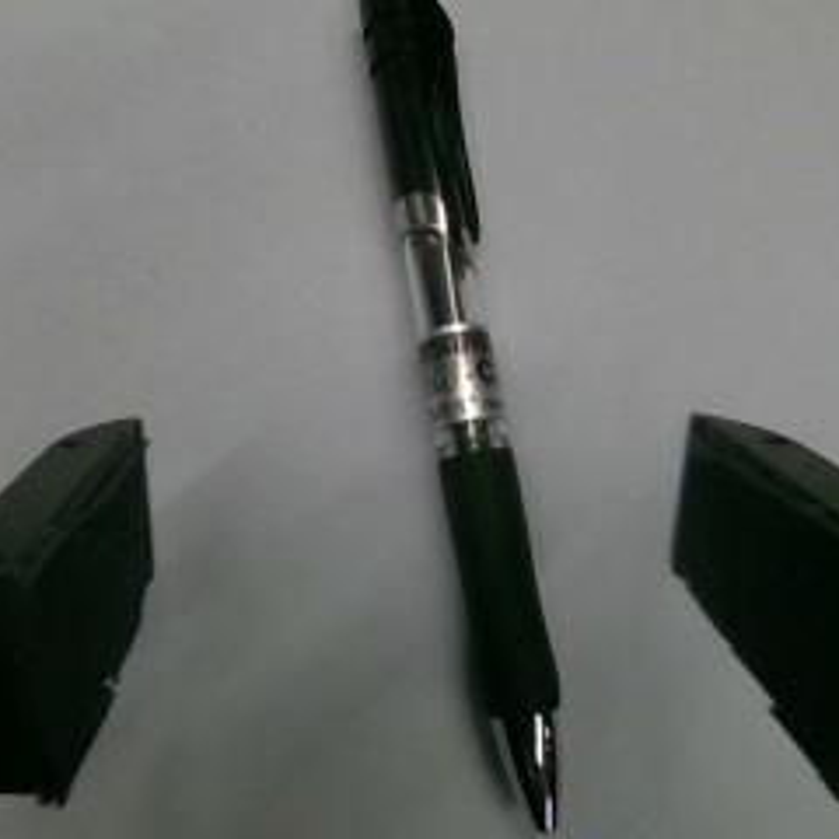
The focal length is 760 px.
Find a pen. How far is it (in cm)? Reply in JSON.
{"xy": [456, 400], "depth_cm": 12.3}
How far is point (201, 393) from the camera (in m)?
0.129
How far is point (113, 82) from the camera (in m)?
0.141
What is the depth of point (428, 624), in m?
0.122
